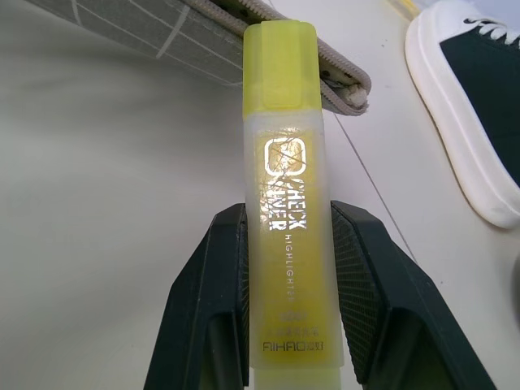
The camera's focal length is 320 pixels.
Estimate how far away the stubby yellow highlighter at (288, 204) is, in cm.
8.5
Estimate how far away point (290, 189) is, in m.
0.086
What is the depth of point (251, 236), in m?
0.084
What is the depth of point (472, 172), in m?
0.288
